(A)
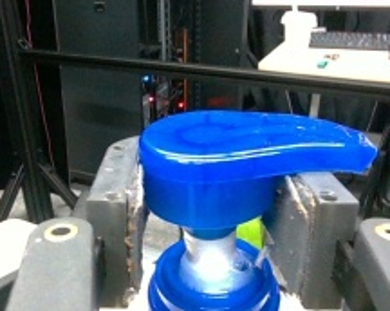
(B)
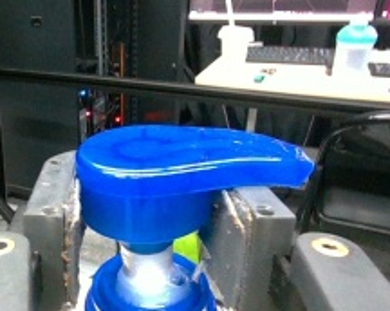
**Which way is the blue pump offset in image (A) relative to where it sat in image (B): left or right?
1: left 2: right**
2

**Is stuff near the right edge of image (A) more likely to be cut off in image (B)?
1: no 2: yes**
1

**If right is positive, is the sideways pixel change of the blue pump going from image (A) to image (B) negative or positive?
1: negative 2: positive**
1

